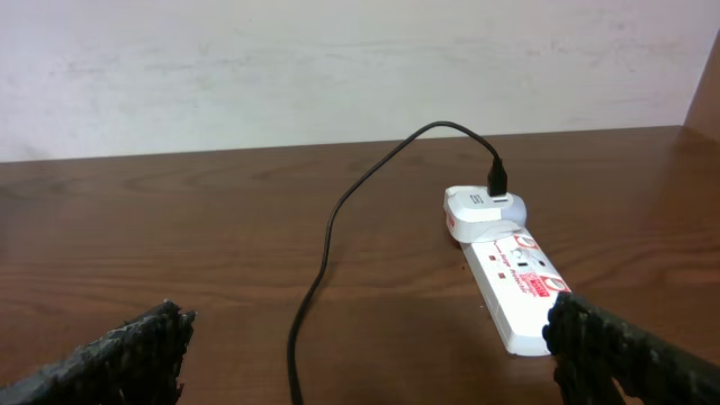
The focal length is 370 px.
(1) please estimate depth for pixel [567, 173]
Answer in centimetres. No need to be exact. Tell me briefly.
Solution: Looking through the camera, pixel [567, 173] is about 48 cm away.
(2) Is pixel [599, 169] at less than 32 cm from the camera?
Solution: no
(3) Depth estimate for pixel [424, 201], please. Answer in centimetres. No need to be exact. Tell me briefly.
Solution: Measured from the camera, pixel [424, 201] is 45 cm away.
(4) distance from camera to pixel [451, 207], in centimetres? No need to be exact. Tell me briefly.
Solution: Pixel [451, 207] is at a depth of 34 cm.
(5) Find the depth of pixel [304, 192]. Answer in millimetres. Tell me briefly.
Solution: The z-distance from the camera to pixel [304, 192] is 483 mm.
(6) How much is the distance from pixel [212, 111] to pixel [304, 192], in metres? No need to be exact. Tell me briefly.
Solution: Going straight from pixel [212, 111] to pixel [304, 192] covers 0.23 m.
